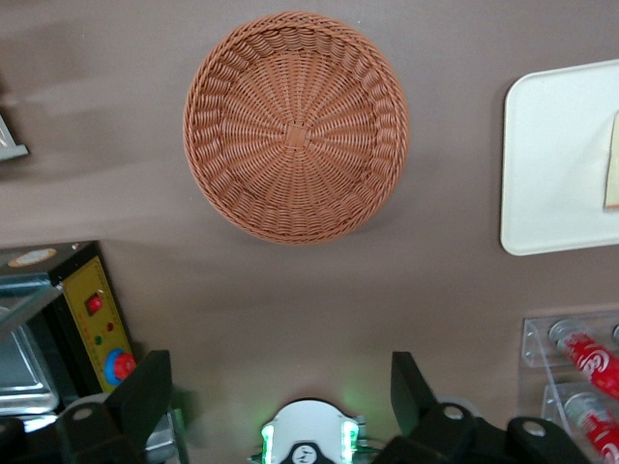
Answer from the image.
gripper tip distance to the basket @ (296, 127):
41 cm
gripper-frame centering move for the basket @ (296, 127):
left: 1 cm and up: 14 cm
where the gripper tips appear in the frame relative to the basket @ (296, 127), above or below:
below
